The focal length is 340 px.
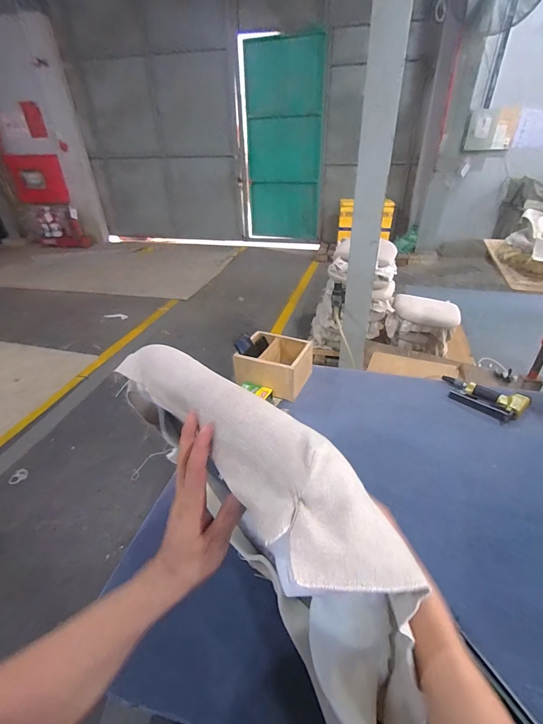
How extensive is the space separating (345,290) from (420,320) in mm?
929

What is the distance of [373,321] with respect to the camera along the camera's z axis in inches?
94.47

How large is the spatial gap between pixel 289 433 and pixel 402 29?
146.5 cm

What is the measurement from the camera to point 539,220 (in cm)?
145.1

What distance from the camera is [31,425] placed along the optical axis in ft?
7.128

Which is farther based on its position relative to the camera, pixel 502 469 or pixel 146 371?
pixel 502 469

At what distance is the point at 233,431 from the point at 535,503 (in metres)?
0.809

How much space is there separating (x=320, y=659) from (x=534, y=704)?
0.371 m

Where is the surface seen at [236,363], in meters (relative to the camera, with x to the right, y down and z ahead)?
(-0.119, 0.004, 1.140)

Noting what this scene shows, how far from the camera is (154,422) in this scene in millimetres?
636

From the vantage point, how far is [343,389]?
115.9 centimetres

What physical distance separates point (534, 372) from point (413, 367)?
60.0 cm

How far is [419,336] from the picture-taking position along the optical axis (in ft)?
7.675

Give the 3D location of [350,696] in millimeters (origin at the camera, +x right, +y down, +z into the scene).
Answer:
(107, 457, 462)

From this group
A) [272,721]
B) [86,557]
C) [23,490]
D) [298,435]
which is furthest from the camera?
[23,490]

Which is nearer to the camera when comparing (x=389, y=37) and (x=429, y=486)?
(x=429, y=486)

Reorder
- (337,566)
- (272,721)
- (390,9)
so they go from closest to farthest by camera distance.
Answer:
(337,566), (272,721), (390,9)

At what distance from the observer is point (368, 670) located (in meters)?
0.474

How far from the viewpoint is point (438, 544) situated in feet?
2.370

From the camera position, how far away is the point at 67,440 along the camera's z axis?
2046mm

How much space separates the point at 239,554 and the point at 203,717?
0.779 feet

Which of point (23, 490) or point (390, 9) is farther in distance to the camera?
point (23, 490)

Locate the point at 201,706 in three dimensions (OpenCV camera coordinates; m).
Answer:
(-0.113, 0.551, 0.543)
